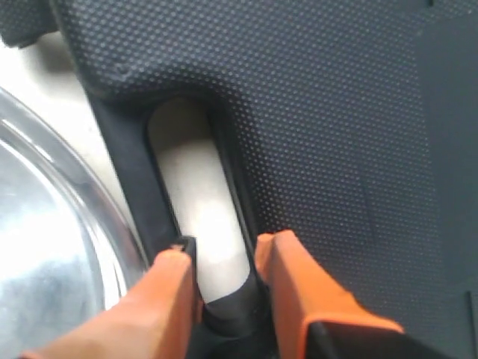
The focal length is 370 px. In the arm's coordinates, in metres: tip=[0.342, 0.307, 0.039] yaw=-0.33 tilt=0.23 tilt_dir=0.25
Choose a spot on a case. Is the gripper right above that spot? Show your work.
Case: at (336, 112)
Spot straight below the gripper: (213, 207)
Offset right in the picture ≈ 0.037 m
Offset up in the picture ≈ 0.047 m
Picture right, in the arm's axes = (cos(yaw), sin(yaw)) = (cos(-0.33), sin(-0.33)) = (0.946, -0.324)
Picture up, in the arm's axes = (-sin(yaw), cos(yaw)) = (0.324, 0.946)
Move = offset right × picture right + offset up × picture up = 0.037 × (0.946, -0.324) + 0.047 × (0.324, 0.946) = (0.050, 0.032) m
Goal = tip + move = (0.342, 0.307) + (0.050, 0.032) = (0.392, 0.339) m
Length of the move = √(0.050² + 0.032²) = 0.059 m
Lined up (within 0.02 m)? 0.059 ≥ 0.02, so no
